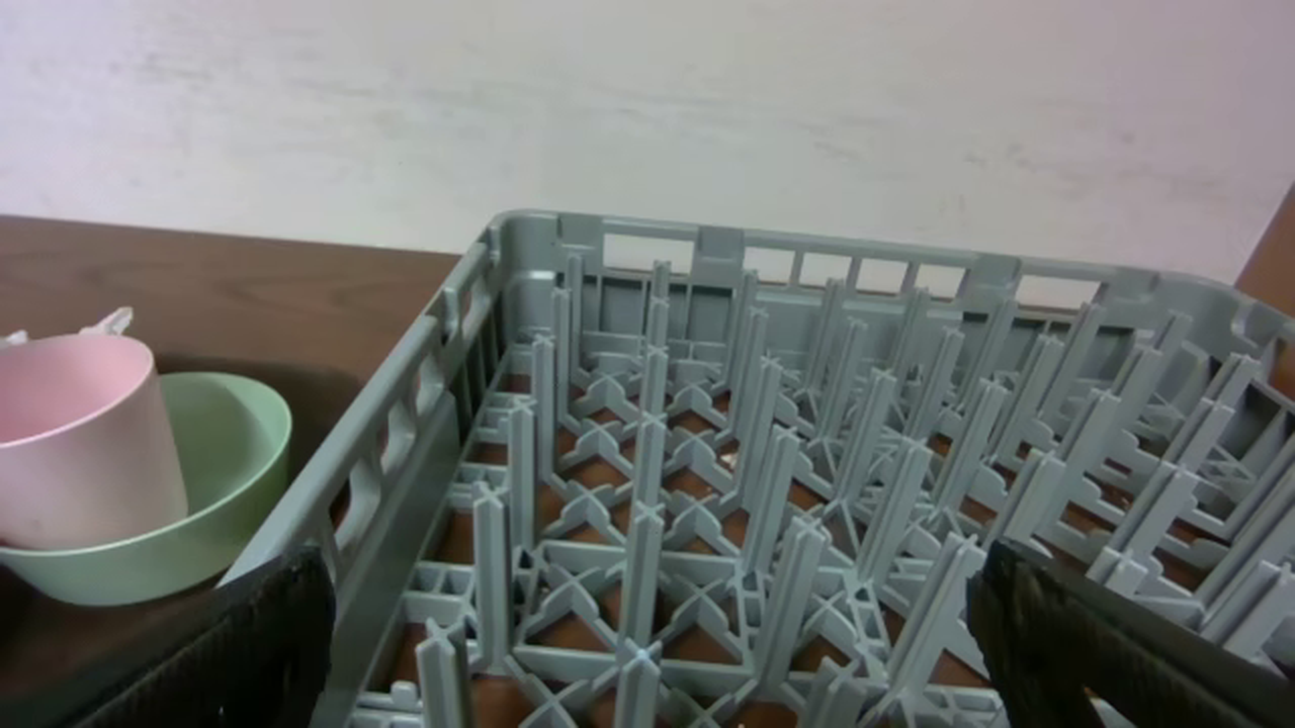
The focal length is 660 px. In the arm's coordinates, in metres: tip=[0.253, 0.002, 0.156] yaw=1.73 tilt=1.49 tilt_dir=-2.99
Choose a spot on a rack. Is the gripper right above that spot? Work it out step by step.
Rack: pixel (812, 567)
Going straight down, the gripper lands: below the picture
Error right in the picture: about 0.066 m
Error up in the picture: about 0.101 m
Picture right, in the arm's axes = (cos(yaw), sin(yaw)) = (cos(1.73), sin(1.73)) = (-0.159, 0.987)
Picture up, in the arm's axes = (-sin(yaw), cos(yaw)) = (-0.987, -0.159)
Move = error right * picture right + error up * picture up = 0.066 * (-0.159, 0.987) + 0.101 * (-0.987, -0.159) = (-0.110, 0.049) m
Goal = tip + move = (0.253, 0.002) + (-0.110, 0.049) = (0.143, 0.051) m
Length of the move = sqrt((-0.110)^2 + 0.049^2) = 0.120 m
Lined up (within 0.02 m)? 0.120 >= 0.02, so no
